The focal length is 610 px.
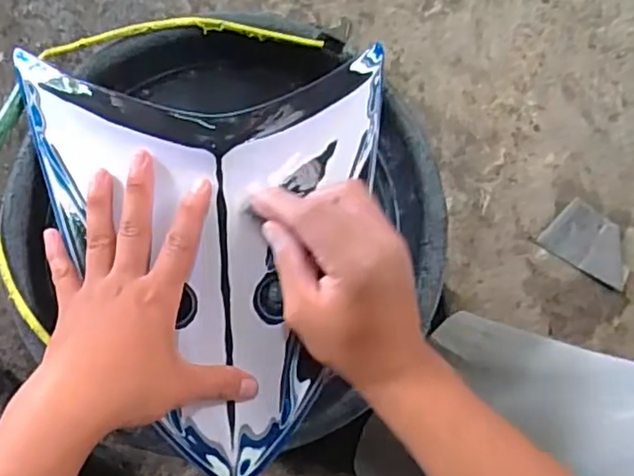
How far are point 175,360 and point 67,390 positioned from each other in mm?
72

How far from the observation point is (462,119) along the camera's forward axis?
30.71 inches

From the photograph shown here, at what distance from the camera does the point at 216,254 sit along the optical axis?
40.5cm

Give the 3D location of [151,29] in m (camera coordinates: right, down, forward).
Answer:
(-0.127, -0.158, 0.456)

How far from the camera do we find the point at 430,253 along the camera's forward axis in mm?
479

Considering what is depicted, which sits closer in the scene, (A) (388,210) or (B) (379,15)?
(A) (388,210)

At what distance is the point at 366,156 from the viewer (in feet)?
1.55

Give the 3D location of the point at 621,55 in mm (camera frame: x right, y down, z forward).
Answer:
(366, -221, 827)

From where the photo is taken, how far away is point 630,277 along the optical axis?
799 mm

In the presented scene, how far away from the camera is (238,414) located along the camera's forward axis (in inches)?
16.16

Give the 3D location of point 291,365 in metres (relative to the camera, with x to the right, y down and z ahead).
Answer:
(-0.019, 0.090, 0.429)

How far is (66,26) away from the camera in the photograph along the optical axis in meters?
0.71

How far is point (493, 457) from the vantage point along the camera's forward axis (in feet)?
1.16

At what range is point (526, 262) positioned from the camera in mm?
769

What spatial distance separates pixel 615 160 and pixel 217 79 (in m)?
0.53

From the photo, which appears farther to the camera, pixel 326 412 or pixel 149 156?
pixel 326 412

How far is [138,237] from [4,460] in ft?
0.51

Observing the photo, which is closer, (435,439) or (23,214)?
(435,439)

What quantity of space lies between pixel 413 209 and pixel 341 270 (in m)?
0.16

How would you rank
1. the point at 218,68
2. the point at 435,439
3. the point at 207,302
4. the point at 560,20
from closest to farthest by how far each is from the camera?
the point at 435,439, the point at 207,302, the point at 218,68, the point at 560,20

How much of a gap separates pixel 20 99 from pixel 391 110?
0.28 m

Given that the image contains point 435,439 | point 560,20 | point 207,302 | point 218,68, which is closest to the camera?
point 435,439

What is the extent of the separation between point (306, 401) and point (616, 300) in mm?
503
